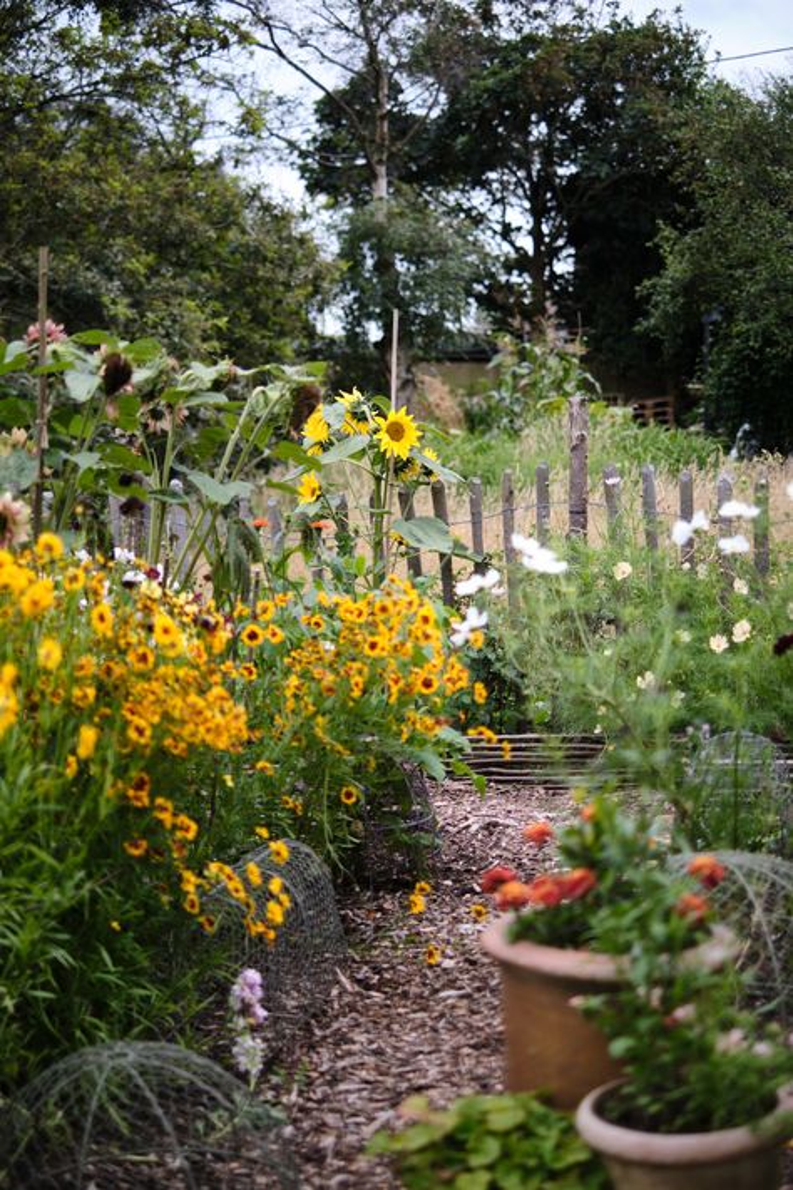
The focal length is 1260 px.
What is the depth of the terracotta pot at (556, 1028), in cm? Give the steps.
Endpoints: (498, 920), (572, 1108)
Actual size ≈ 28.6 cm
Apparent size = √((572 − 498)² + (1108 − 920)²) = 202 px
Distance = focal length × actual size / apparent size = 1260 × 28.6 / 202 = 178.4 cm
